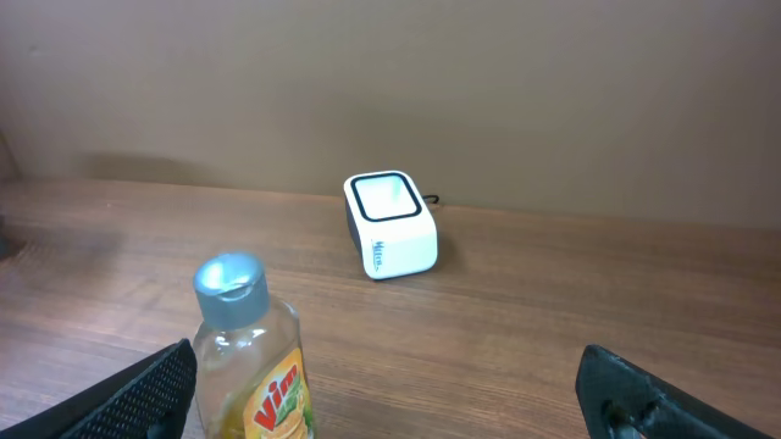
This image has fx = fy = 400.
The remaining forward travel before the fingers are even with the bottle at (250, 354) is 72 mm.
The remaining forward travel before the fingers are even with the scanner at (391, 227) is 327 mm.
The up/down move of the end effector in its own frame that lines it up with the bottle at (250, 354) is 66 mm down.
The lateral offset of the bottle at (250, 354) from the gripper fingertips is 65 mm to the left.
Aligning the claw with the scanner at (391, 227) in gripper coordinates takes 3 mm to the right and 122 mm down.
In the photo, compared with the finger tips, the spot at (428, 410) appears lower.
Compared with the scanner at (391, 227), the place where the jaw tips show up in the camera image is lower.
